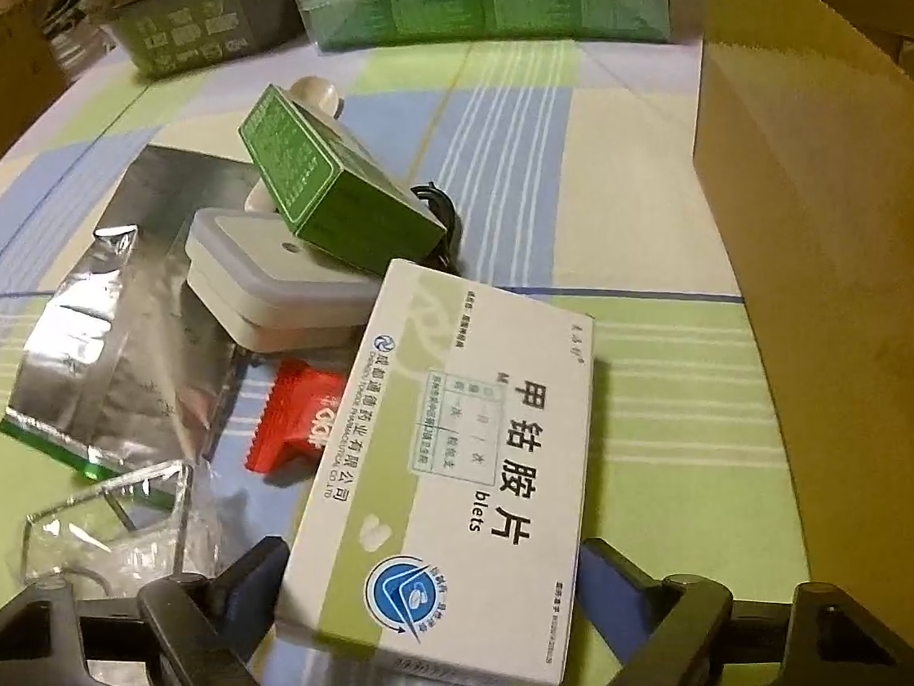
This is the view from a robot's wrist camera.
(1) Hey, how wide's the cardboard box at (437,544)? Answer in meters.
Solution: It's about 0.064 meters across.
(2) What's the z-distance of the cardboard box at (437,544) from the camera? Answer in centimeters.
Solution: That's 13.6 centimeters.
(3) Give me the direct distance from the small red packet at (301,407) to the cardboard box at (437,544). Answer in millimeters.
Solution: Around 82 millimeters, point to point.
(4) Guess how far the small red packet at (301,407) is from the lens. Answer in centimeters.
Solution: The camera is 19.8 centimeters from the small red packet at (301,407).
